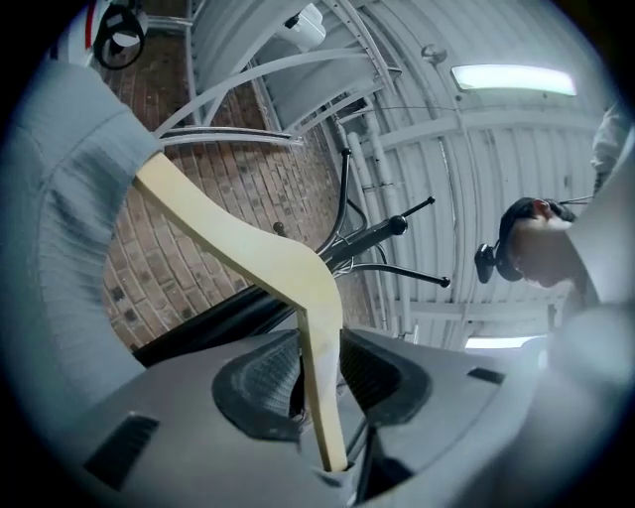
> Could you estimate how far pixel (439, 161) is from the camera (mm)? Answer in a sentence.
Along the camera's viewing axis, pixel (439, 161) is 1030 mm out.
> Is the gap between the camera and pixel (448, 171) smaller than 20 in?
No.
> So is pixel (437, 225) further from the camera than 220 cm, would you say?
No.
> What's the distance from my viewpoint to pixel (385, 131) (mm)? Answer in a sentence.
From the viewpoint of this photo, pixel (385, 131) is 1163 mm away.
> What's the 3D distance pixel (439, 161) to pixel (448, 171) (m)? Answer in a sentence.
The real-world distance between pixel (439, 161) and pixel (448, 171) is approximately 0.130 m.
